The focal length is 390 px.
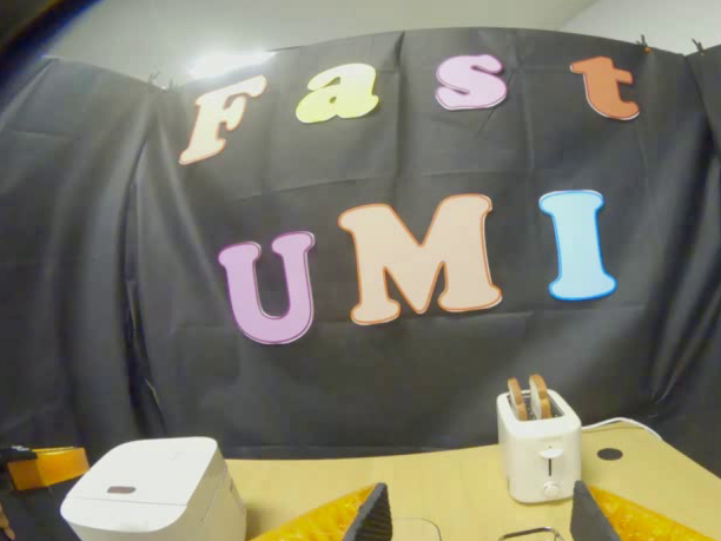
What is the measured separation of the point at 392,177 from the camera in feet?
3.096

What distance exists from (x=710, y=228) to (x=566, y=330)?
58.6cm

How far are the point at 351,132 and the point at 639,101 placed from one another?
35.39 inches

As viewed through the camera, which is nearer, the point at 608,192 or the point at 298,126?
the point at 608,192

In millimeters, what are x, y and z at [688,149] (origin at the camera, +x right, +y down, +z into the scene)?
(922, -499, 778)

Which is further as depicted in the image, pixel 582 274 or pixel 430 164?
pixel 430 164

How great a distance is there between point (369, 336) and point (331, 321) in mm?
106

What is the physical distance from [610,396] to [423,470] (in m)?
0.520

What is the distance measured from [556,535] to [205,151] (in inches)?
51.30

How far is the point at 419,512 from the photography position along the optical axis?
53.0cm

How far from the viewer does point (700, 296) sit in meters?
0.697

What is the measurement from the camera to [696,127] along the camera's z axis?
0.773 meters

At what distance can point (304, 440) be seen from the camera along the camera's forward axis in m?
0.944

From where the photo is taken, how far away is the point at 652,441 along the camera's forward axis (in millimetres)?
554

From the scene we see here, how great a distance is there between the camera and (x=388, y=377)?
90.6 cm

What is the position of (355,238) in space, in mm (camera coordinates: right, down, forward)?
(-16, -89, 943)

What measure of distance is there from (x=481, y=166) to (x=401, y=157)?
0.209 meters

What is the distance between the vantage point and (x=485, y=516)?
0.472m

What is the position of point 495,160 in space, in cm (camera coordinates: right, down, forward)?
(33.0, -34.1, 92.1)

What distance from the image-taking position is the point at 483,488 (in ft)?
1.847

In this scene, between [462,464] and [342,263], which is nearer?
[462,464]
